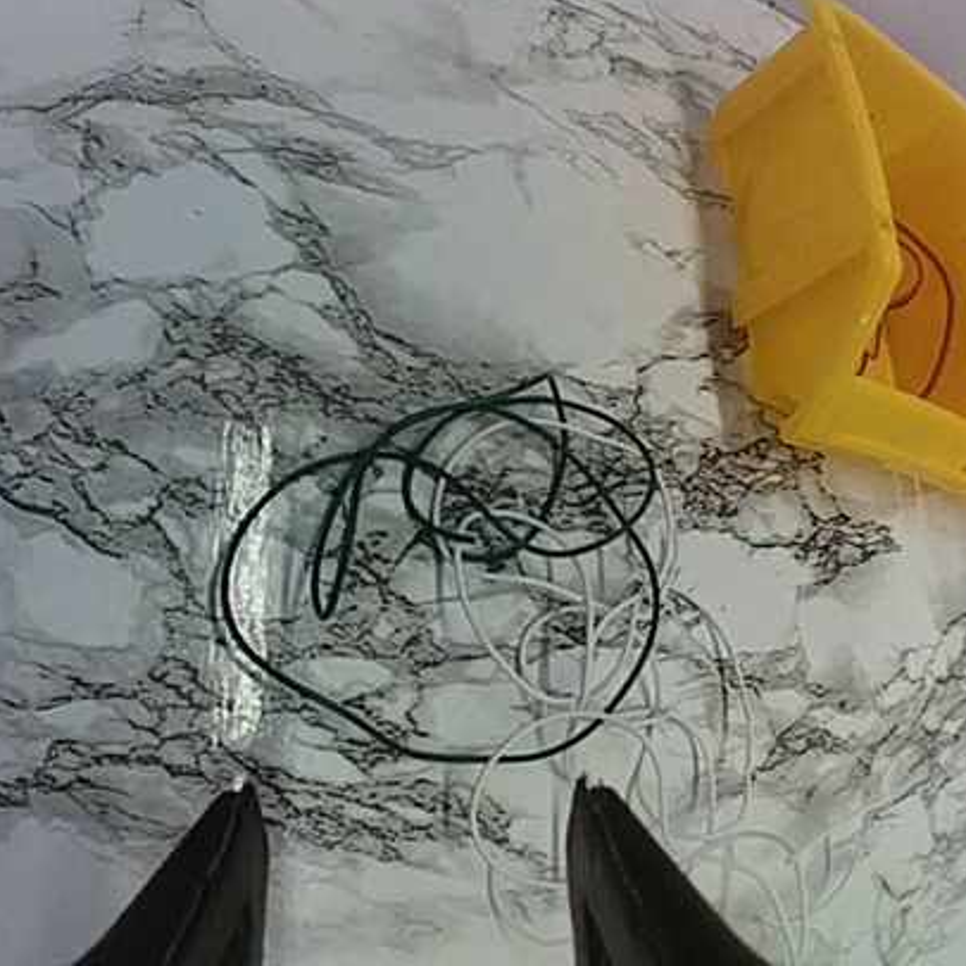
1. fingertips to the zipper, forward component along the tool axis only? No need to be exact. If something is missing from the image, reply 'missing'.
missing
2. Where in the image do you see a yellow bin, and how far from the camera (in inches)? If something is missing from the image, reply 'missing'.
(x=822, y=274), 10 in
